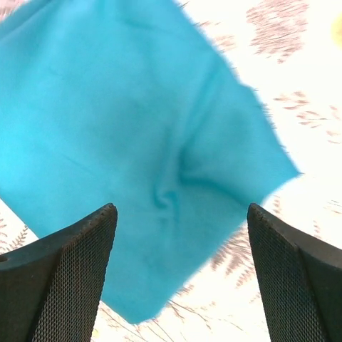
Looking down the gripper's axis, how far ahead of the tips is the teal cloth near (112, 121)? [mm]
99 mm
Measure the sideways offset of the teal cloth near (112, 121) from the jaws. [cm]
5.7 cm left
